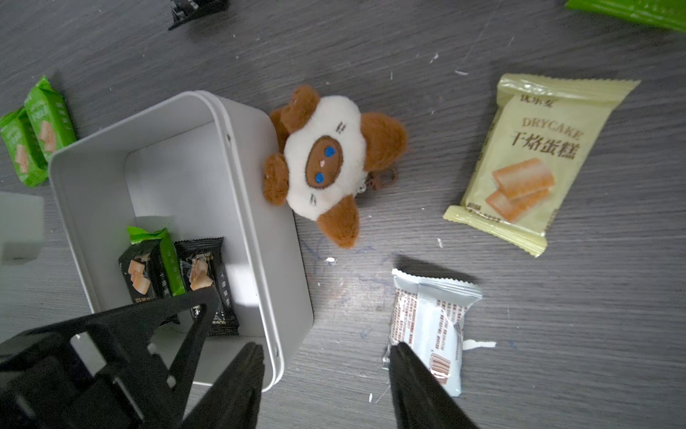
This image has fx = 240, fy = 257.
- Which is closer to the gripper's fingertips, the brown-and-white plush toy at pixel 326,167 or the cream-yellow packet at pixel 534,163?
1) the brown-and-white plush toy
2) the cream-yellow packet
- 1
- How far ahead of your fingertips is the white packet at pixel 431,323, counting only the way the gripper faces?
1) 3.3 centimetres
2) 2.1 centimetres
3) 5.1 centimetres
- 3
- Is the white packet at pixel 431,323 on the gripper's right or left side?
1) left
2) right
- 2
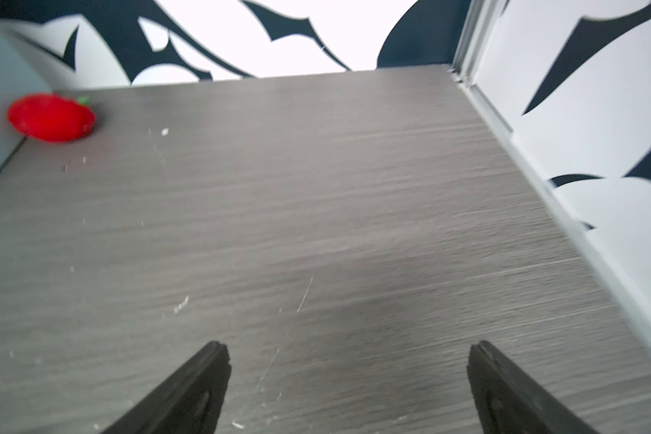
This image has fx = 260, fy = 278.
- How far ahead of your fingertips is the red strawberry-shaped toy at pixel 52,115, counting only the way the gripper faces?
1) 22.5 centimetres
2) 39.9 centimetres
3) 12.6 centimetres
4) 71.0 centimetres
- 1
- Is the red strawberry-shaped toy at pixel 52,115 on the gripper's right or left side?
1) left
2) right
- 1
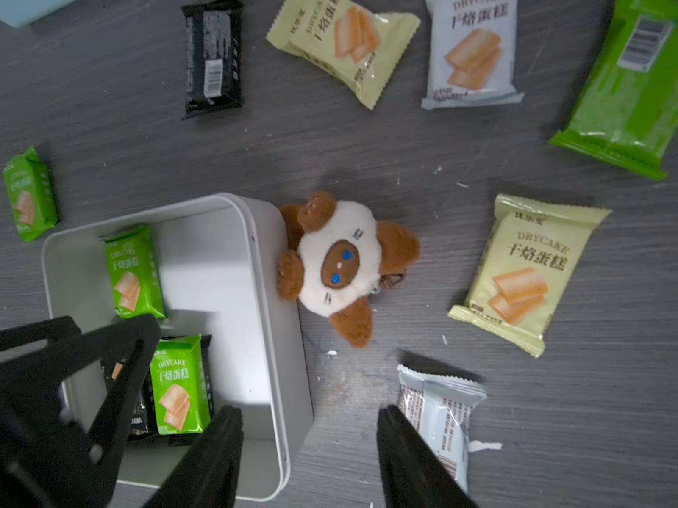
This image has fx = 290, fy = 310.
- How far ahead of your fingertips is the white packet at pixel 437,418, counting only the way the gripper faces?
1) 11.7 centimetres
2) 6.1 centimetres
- 2
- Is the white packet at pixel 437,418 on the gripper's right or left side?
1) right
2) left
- 1
